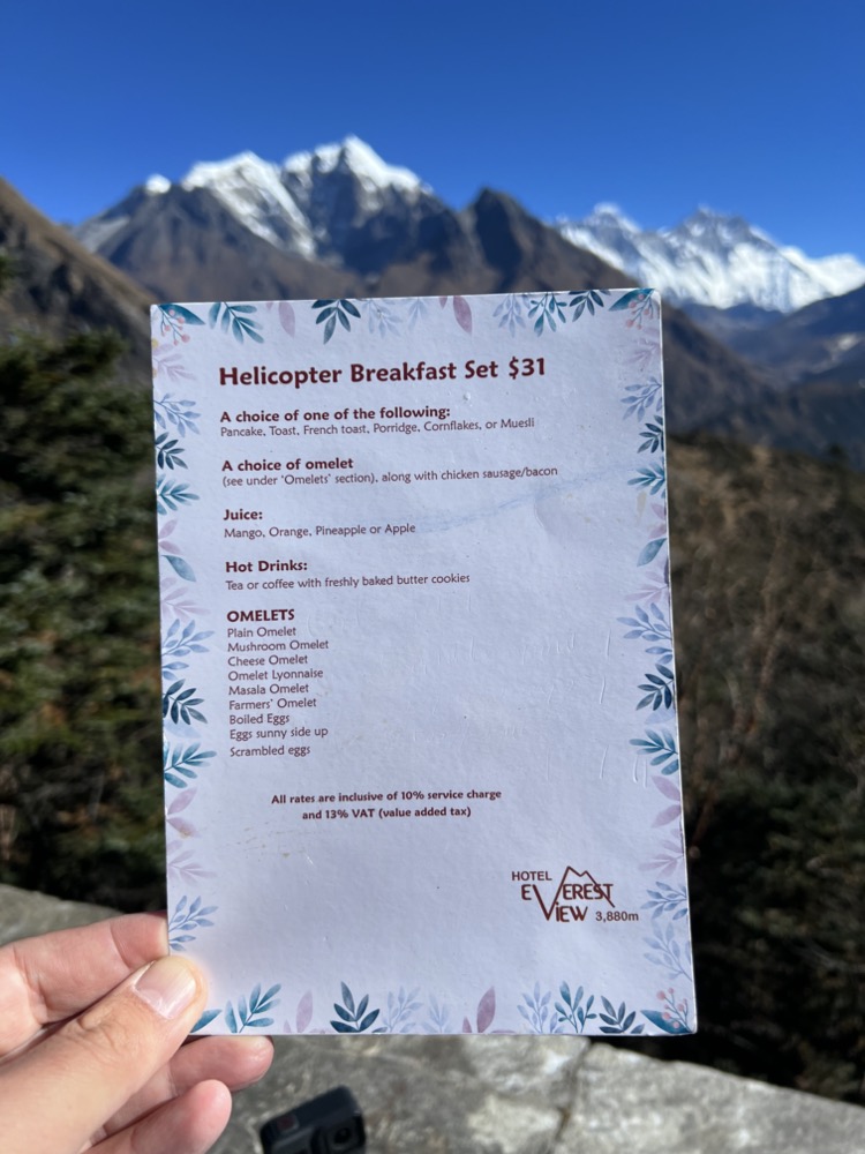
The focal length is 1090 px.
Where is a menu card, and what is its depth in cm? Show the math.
Pixel: (423, 664)
Opposite edges: (389, 300), (452, 1027)
Apparent span = √((452 - 389)² + (1027 - 300)²) = 730 px
Physical span ≈ 20.5 cm
Distance from the camera = focal length · physical span / apparent span = 1090 · 20.5 / 730 = 30.6 cm
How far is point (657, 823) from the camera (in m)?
0.304
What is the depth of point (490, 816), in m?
0.306
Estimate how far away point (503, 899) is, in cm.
30.7
